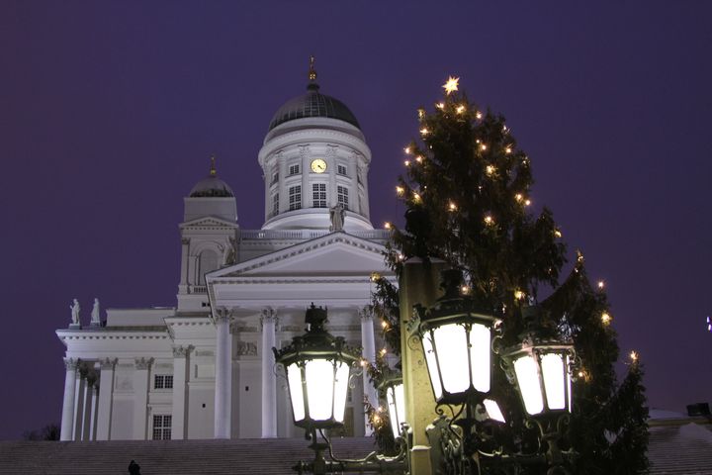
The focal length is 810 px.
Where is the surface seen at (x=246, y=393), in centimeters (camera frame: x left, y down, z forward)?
(526, 749, 3897)

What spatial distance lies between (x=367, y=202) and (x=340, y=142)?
426cm

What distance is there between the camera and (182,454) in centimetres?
2769

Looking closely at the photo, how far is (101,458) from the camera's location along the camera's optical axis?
27.2 m

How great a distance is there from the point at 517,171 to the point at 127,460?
63.3 feet

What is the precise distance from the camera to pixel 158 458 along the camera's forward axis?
2736 centimetres

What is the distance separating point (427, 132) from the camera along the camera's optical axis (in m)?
13.2

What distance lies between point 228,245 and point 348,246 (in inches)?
374

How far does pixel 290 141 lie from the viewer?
52.2m

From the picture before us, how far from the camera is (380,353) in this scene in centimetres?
1180

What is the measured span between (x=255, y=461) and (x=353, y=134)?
30.3m

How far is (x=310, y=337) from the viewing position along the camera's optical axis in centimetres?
544

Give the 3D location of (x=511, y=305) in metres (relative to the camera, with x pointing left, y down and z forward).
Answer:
(-2.18, 0.95, 11.31)

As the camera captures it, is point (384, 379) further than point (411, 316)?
Yes

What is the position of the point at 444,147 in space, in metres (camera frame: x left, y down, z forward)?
(-1.42, -1.44, 13.01)

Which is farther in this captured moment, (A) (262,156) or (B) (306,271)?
(A) (262,156)

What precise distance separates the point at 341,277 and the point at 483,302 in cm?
3136

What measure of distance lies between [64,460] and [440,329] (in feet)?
83.6

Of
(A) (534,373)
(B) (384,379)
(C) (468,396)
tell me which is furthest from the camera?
(B) (384,379)

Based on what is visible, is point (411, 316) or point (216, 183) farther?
point (216, 183)

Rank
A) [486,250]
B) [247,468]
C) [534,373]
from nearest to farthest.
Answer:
[534,373], [486,250], [247,468]

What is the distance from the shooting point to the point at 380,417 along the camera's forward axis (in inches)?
458

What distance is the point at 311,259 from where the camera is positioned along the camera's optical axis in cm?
3694
